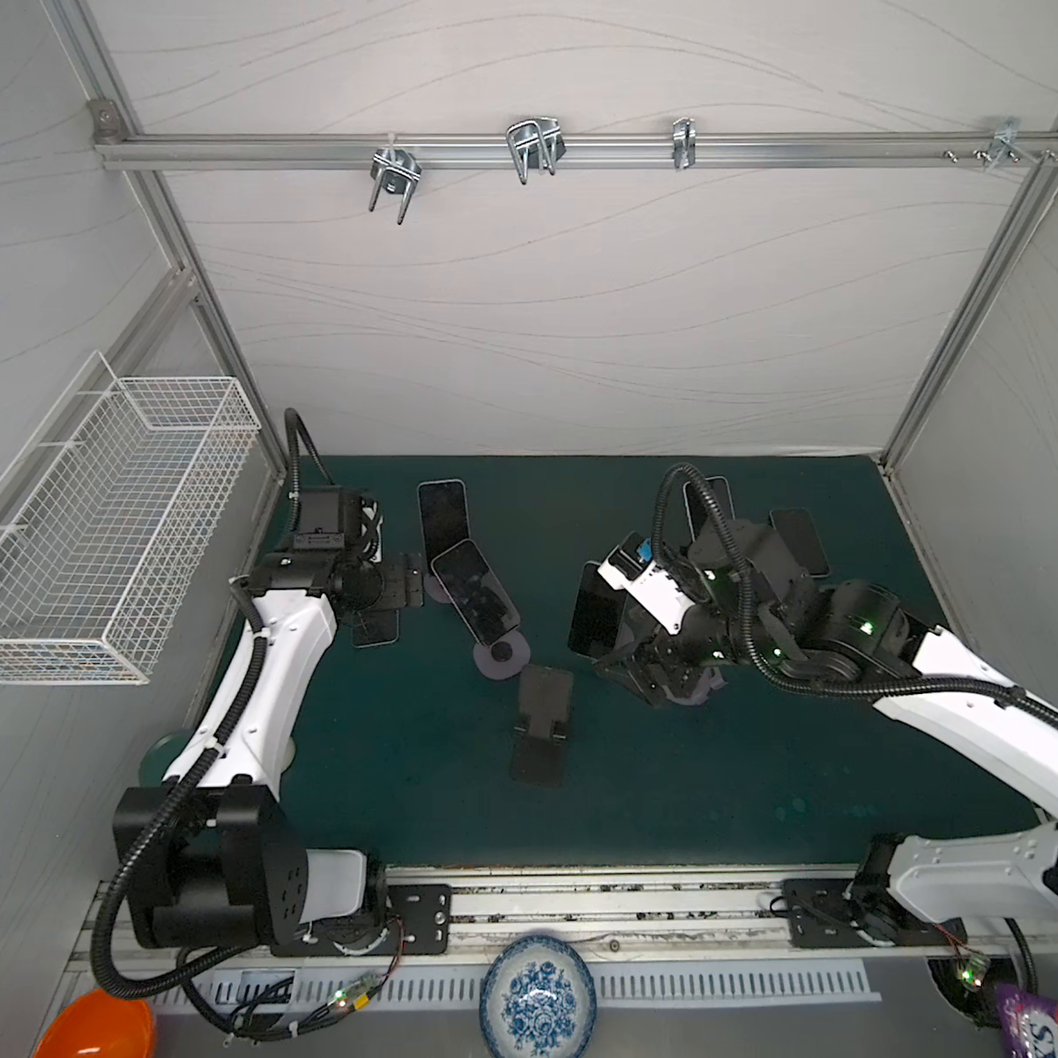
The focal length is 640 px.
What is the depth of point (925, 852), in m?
0.63
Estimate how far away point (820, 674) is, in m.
0.46
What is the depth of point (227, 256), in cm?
95.1
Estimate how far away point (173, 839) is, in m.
0.42
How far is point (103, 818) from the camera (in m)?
0.78
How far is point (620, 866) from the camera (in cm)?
79.6
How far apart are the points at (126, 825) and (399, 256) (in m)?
0.80
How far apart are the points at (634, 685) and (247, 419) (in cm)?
57.8
